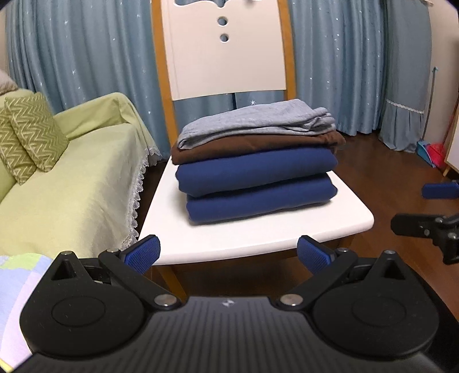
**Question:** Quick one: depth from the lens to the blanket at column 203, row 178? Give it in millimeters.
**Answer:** 279 millimeters

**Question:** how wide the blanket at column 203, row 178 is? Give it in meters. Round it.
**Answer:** 0.04 meters

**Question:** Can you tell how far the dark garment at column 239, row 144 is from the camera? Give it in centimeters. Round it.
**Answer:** 28 centimeters

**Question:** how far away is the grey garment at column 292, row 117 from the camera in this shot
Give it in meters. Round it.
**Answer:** 0.28 meters

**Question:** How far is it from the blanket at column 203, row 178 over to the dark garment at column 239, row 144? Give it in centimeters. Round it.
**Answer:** 7 centimeters

